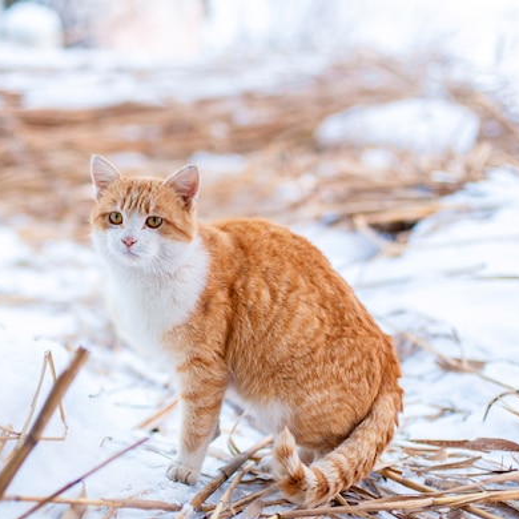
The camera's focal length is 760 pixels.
1. How far does the camera sit from the ginger cat seen at column 248, row 332 in mm? Digits only.
712
